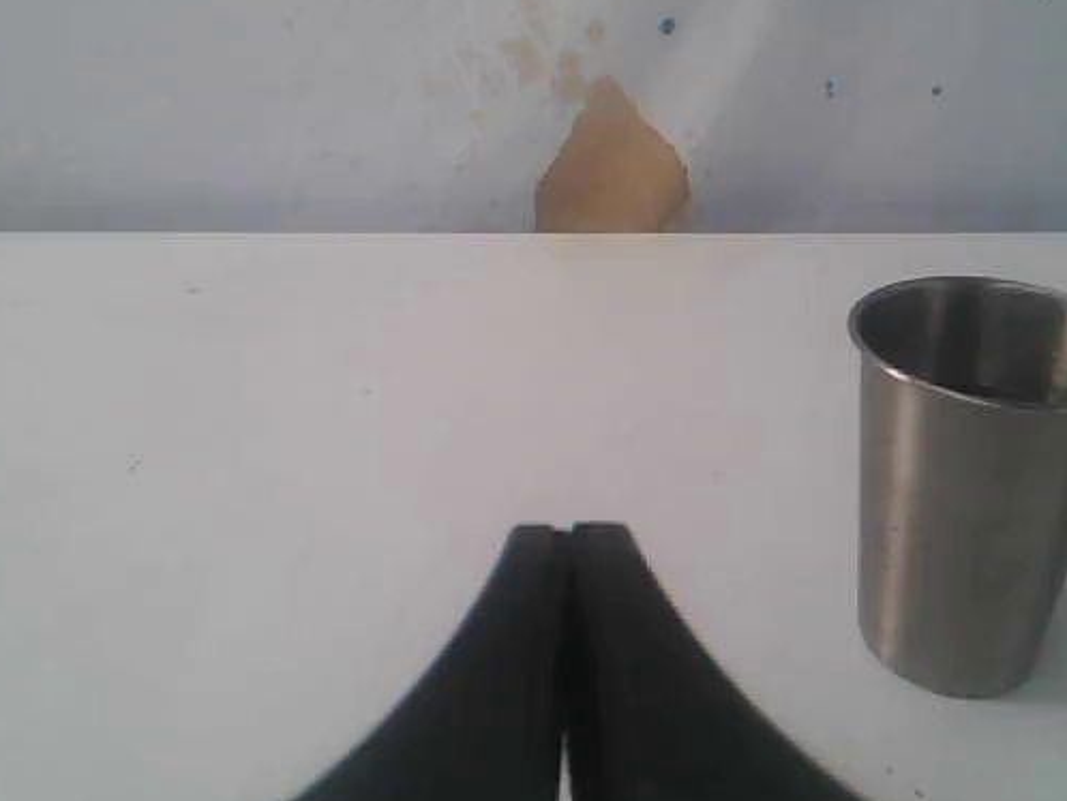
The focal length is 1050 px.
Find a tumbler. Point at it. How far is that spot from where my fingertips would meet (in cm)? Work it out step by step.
Where the fingertips would meet: pixel (567, 583), depth ≈ 12.0 cm
Tumbler: pixel (990, 478), depth ≈ 31.0 cm
Ahead = object depth - fingertip depth = 31.0 - 12.0 = 19.0 cm
Right of the fingertips ≈ 12.6 cm
Down from the fingertips ≈ 2.0 cm
Distance = sqrt(ahead^2 + right^2 + down^2) = sqrt(19.0^2 + 12.6^2 + 2.0^2) = 22.9 cm
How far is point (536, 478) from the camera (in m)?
0.477
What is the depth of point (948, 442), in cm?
31.0
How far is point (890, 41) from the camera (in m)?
0.715
